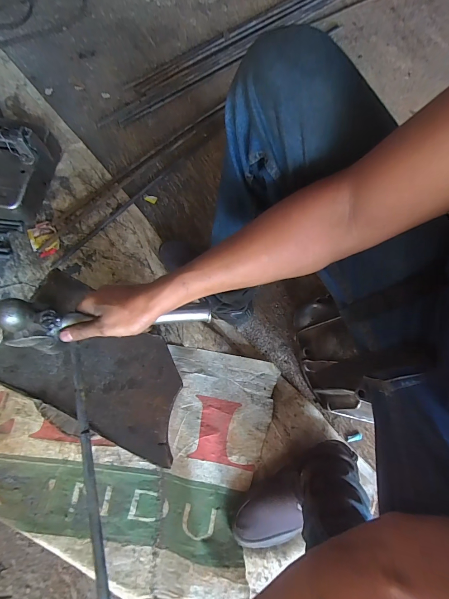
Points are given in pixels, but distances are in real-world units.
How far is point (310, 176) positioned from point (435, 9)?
1.391m

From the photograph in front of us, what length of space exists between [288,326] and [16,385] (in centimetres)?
53.7

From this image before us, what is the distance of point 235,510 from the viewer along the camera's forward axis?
0.575m

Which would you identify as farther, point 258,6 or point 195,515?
point 258,6

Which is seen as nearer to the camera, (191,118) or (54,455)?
(54,455)

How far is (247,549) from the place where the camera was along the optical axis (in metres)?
0.548

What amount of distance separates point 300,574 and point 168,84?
1142 millimetres

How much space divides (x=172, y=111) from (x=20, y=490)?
1.026m

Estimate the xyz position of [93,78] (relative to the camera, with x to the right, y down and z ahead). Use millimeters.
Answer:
(-414, -698, 926)

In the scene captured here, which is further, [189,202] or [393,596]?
[189,202]

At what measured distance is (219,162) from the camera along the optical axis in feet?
2.810

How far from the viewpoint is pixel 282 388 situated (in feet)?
2.117

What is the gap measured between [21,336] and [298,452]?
0.542 meters

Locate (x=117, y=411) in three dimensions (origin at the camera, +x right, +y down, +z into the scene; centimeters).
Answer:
(-15.4, 15.9, 41.9)

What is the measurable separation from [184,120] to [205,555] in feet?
3.571

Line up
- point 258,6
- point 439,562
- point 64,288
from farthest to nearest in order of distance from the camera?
point 258,6 > point 64,288 > point 439,562

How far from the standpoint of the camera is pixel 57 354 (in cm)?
43.0

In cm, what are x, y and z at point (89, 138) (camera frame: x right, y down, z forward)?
(-39.3, -46.9, 85.4)

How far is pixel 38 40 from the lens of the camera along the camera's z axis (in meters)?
0.968

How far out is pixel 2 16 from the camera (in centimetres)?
99.6

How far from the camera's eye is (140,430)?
415 millimetres

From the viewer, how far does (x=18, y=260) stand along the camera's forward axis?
725 mm

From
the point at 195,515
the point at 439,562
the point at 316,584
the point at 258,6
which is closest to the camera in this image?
the point at 439,562
